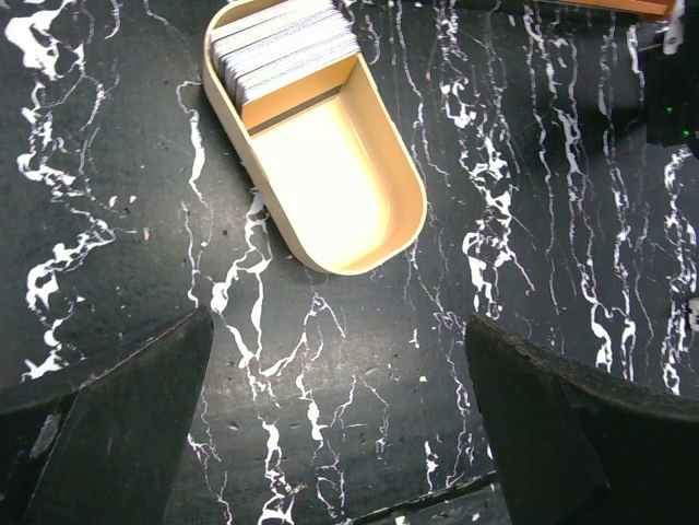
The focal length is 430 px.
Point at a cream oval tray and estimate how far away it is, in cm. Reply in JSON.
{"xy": [319, 144], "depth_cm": 31.9}
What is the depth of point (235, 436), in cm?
29.9
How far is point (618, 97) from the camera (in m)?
0.449
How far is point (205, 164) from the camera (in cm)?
29.5
